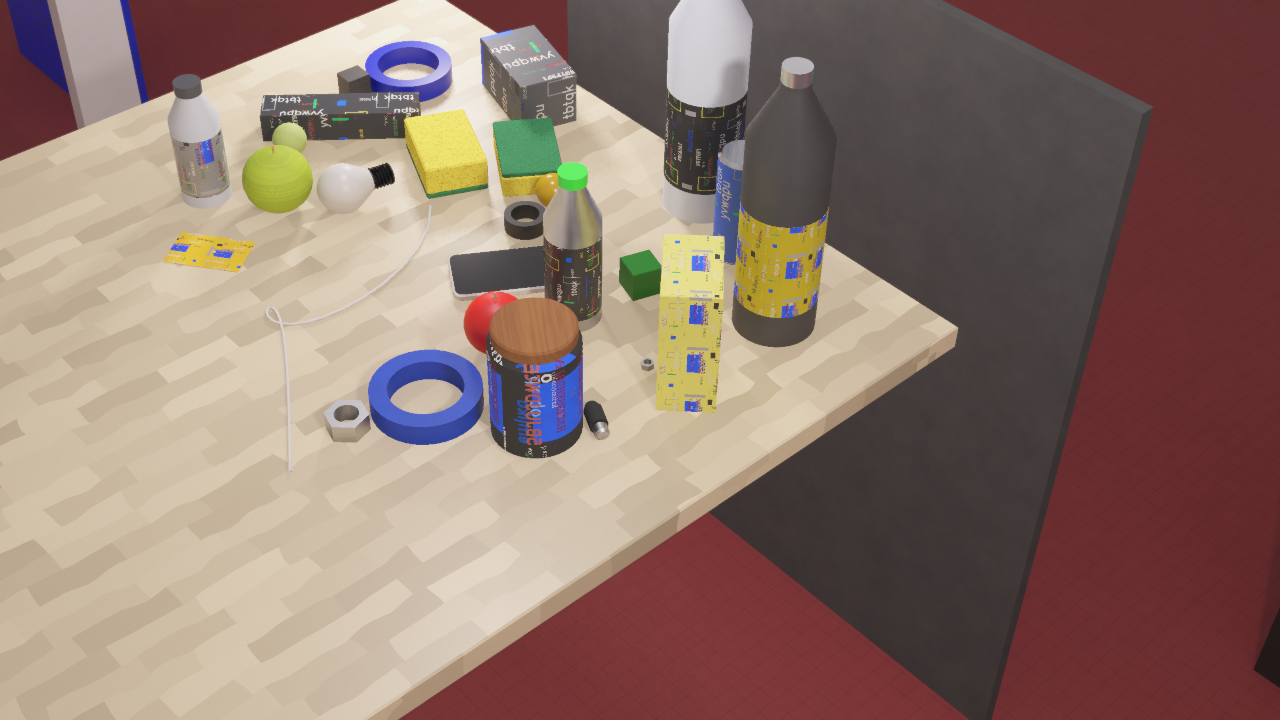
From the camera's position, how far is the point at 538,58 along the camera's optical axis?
2030mm

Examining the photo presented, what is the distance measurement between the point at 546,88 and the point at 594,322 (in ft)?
1.226

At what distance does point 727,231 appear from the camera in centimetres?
181.7

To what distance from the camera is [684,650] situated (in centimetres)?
262.5

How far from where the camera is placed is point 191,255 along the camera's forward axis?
1.840 metres

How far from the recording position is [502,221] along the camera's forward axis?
1899 millimetres

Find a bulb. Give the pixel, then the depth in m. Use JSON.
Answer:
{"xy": [351, 185], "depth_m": 1.866}

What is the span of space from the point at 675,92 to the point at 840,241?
531 millimetres

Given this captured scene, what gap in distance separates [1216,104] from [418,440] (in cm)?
274.0

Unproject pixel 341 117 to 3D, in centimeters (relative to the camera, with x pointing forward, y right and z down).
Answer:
(198.9, -35.1, -28.5)

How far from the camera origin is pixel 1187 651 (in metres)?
2.645

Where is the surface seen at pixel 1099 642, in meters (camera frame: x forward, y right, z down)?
(2.655, 0.722, 0.444)

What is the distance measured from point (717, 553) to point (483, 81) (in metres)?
1.001

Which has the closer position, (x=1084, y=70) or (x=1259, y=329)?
(x=1259, y=329)

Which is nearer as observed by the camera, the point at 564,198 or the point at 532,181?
the point at 564,198

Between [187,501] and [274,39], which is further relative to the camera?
[274,39]

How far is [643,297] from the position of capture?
1801 mm

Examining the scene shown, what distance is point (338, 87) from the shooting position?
207.7 cm
